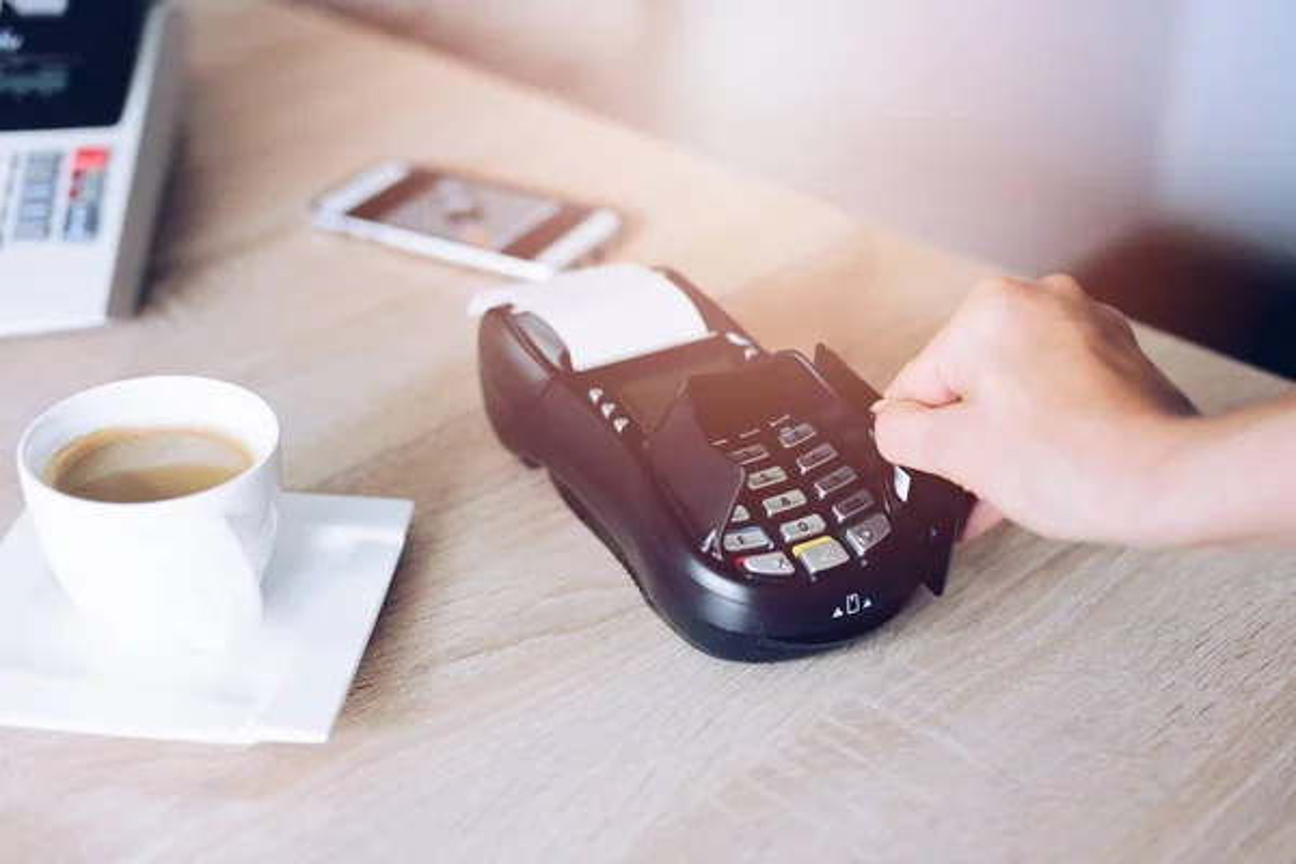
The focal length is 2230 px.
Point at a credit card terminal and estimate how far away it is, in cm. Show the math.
Pixel: (711, 461)
Edge pixels: (482, 297), (906, 599)
Size in the image = sqrt((906 - 482)**2 + (599 - 297)**2) = 521 px
Physical size ~ 16.8 cm
Depth = focal length * physical size / size in the image = 2230 * 16.8 / 521 = 71.9 cm
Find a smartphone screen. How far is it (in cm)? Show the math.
Pixel: (461, 210)
Edge pixels: (353, 208), (582, 210)
Size in the image = sqrt((582 - 353)**2 + (210 - 208)**2) = 229 px
Physical size ~ 10.0 cm
Depth = focal length * physical size / size in the image = 2230 * 10.0 / 229 = 97.4 cm
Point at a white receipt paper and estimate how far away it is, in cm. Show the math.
Pixel: (605, 312)
Edge pixels: (471, 301), (705, 322)
Size in the image = sqrt((705 - 471)**2 + (322 - 301)**2) = 235 px
Physical size ~ 8.3 cm
Depth = focal length * physical size / size in the image = 2230 * 8.3 / 235 = 78.8 cm
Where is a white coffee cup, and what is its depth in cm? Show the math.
Pixel: (165, 538)
Edge pixels: (126, 381), (193, 649)
Size in the image = sqrt((193 - 126)**2 + (649 - 381)**2) = 276 px
Physical size ~ 8.4 cm
Depth = focal length * physical size / size in the image = 2230 * 8.4 / 276 = 67.9 cm
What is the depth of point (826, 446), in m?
0.723
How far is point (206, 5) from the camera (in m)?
1.232
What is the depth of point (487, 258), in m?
0.934
